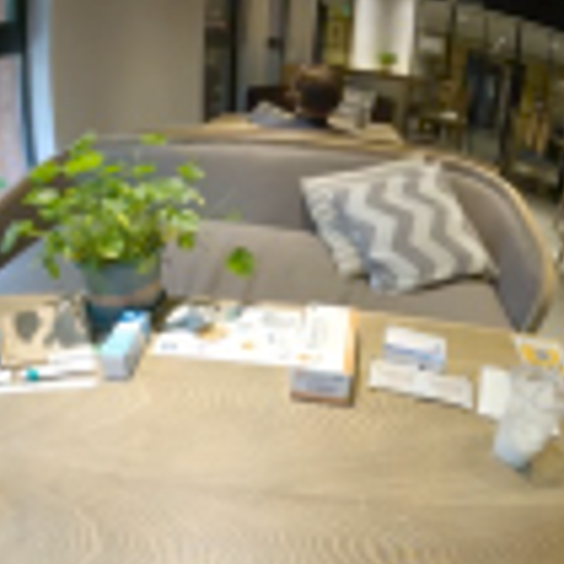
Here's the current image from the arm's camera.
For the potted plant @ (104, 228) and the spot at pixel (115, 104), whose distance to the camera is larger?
The spot at pixel (115, 104).
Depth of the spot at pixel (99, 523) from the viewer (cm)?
Approx. 40.6 cm.
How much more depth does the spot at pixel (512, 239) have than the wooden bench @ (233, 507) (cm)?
Approx. 89.6 cm.
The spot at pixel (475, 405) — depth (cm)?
Approx. 59.5 cm.
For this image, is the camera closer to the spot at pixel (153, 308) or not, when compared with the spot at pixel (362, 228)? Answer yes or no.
Yes.
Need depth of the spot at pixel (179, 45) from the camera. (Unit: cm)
Approx. 299.3 cm.
